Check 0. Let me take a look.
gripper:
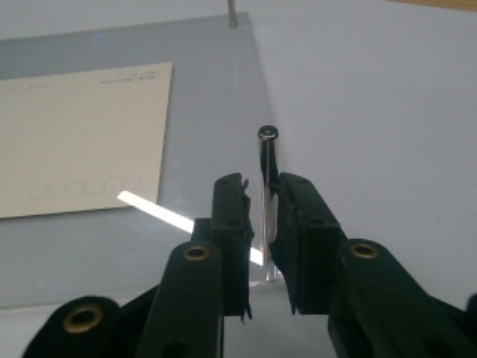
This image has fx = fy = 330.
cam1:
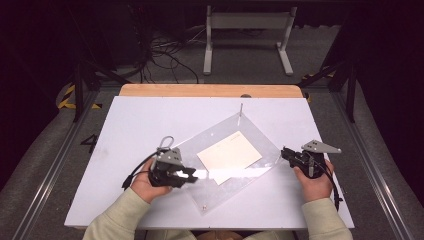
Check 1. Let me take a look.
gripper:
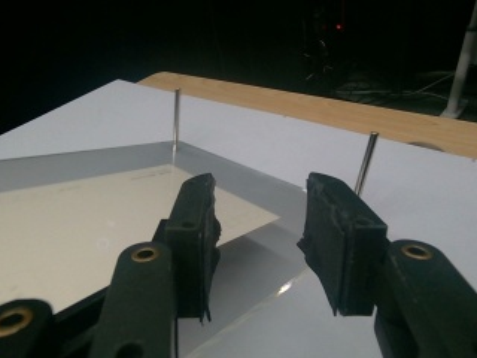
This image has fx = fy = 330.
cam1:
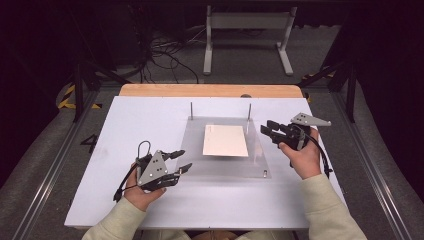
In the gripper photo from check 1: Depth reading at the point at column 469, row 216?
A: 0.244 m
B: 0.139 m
A
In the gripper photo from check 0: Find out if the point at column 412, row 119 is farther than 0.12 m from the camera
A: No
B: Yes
B
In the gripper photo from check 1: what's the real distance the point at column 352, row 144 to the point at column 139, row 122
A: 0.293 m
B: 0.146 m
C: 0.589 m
A
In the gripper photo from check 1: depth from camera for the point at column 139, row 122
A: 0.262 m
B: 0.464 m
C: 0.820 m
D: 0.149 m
B
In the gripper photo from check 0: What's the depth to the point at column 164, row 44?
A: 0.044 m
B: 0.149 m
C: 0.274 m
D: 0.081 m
C
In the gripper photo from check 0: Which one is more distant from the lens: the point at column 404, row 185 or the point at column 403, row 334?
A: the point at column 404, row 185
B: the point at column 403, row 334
A
